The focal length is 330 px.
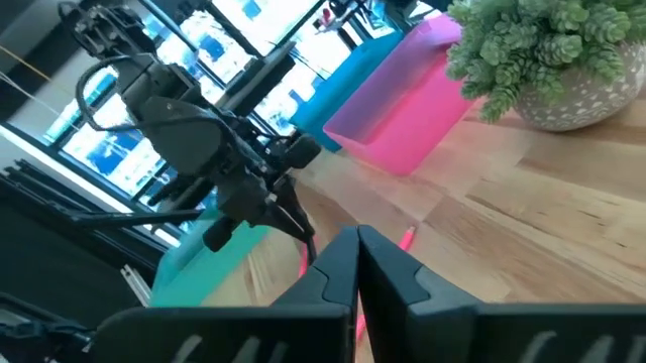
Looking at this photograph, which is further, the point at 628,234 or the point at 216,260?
the point at 216,260

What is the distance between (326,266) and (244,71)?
1.155 meters

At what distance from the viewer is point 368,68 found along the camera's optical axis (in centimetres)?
75.7

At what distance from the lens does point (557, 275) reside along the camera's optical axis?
217mm

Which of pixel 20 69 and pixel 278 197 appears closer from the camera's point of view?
pixel 278 197

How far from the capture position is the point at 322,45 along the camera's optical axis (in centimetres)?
302.7

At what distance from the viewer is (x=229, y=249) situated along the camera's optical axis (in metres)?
0.569

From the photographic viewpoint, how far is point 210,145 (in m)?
0.316

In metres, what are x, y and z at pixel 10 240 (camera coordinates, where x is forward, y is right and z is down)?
(0.730, -0.719, 0.133)

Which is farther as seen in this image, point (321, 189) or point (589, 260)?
point (321, 189)

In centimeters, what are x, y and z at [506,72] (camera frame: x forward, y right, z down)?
(23.9, 13.1, -8.1)

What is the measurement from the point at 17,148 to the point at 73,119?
45.8cm

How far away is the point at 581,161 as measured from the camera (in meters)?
0.259

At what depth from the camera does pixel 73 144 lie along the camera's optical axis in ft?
9.438

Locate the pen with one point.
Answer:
(303, 263)

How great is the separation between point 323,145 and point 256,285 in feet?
0.974

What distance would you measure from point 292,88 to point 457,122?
119.44 inches

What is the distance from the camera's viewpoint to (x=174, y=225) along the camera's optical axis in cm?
72.1
